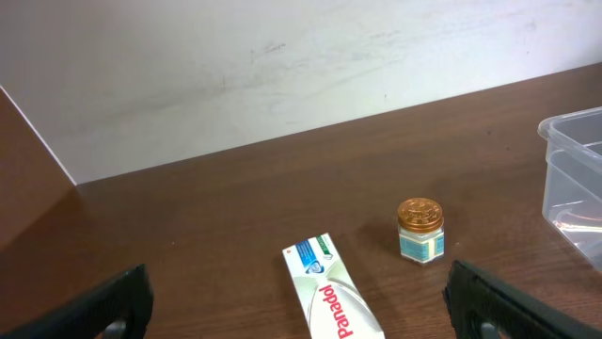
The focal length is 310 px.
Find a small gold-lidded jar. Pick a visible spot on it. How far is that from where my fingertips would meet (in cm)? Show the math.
Where the fingertips would meet: pixel (298, 278), depth ≈ 9.5 cm
Small gold-lidded jar: pixel (419, 211), depth ≈ 27.7 cm
Forward = object depth - fingertip depth = 27.7 - 9.5 = 18.2 cm
Right of the fingertips ≈ 10.8 cm
Down from the fingertips ≈ 0.3 cm
Total distance = sqrt(forward^2 + right^2 + down^2) = sqrt(18.2^2 + 10.8^2 + 0.3^2) = 21.2 cm
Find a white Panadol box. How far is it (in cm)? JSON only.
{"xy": [340, 316], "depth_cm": 23.4}
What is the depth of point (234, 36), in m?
0.549
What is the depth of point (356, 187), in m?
0.424
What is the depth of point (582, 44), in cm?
55.5
